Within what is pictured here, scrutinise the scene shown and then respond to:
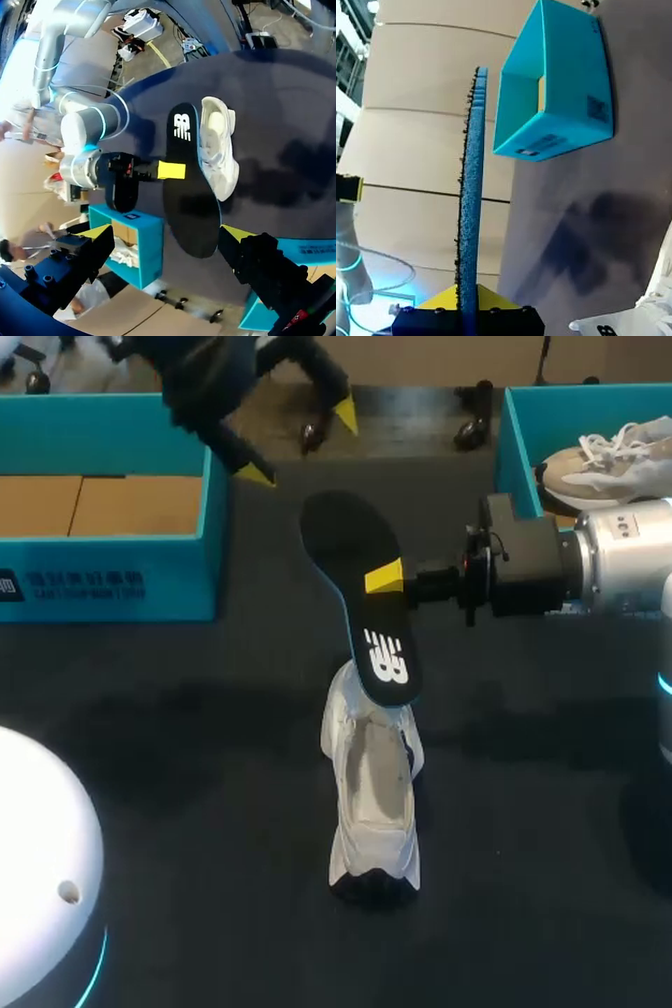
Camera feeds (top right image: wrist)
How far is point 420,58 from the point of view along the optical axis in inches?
65.01

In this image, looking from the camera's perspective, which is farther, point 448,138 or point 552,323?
point 448,138

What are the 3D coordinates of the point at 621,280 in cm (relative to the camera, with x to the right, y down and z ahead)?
(18.6, 16.0, 28.1)

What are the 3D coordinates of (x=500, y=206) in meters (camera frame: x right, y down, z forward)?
(-0.022, 0.288, 1.675)

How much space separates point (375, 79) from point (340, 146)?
5518 mm

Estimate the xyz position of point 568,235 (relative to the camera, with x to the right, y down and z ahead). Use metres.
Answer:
(0.142, 0.140, 0.460)

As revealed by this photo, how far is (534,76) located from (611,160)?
0.456m

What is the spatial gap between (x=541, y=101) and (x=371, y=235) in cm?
164.4

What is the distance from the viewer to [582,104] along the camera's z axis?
353 millimetres

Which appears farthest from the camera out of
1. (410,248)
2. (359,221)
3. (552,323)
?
(410,248)

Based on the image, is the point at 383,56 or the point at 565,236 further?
the point at 383,56

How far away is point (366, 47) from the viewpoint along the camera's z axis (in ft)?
16.917

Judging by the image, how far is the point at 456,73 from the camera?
5.754ft

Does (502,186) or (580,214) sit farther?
(502,186)

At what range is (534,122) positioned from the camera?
37.9 centimetres

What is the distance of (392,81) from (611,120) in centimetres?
182.2

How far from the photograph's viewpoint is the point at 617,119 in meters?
0.361

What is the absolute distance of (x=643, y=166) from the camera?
11.53 inches

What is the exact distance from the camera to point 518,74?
27.87 inches

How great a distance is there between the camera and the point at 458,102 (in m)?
1.830

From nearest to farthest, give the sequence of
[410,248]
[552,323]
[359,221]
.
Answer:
1. [552,323]
2. [359,221]
3. [410,248]

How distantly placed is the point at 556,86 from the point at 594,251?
0.287 metres

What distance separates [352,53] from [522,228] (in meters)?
7.130
